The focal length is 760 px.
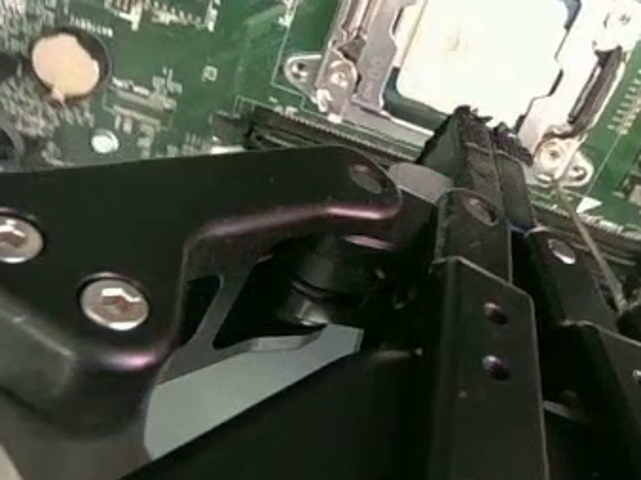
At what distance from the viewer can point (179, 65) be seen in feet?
0.771

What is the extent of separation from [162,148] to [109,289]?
0.603ft

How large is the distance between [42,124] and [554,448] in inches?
8.41

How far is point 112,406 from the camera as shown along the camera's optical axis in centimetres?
7.2

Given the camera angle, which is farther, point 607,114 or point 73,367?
point 607,114

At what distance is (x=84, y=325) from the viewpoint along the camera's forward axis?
6.9 centimetres

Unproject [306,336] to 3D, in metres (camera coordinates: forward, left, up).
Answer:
(0.114, 0.002, -0.014)

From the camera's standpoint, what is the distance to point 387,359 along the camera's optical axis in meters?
0.086

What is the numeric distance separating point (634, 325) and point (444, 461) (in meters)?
0.058

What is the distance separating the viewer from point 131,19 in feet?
0.753

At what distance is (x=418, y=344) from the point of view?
0.293 feet

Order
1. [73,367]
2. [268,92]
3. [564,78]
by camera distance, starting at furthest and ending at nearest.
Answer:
[268,92]
[564,78]
[73,367]

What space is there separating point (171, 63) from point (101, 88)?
0.081ft

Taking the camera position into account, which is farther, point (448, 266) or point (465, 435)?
point (448, 266)

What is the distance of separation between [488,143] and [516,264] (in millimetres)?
37

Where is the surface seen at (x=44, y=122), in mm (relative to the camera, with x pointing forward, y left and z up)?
(252, 88, 38)

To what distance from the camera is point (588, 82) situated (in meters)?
0.213

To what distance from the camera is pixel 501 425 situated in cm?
7.3

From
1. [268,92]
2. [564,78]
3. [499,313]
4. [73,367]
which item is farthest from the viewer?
[268,92]

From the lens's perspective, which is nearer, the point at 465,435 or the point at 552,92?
the point at 465,435

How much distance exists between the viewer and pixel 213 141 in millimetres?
247

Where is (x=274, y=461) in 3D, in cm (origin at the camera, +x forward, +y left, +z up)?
(6.9, 0.4, -2.0)

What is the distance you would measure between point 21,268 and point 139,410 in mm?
17
